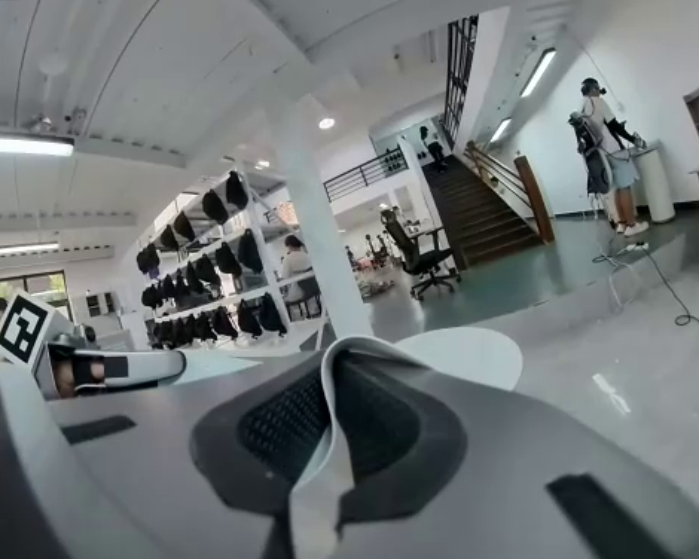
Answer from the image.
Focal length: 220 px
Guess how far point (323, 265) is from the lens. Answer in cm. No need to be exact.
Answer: Depth: 176 cm.
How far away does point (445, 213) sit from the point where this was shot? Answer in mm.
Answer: Depth: 3221 mm.
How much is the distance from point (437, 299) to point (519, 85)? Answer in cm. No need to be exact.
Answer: That's roughly 392 cm.
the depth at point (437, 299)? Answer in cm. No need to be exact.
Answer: Looks like 245 cm.
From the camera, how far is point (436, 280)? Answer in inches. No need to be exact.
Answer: The depth is 106 in.
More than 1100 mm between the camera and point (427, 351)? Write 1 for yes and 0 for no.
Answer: 0
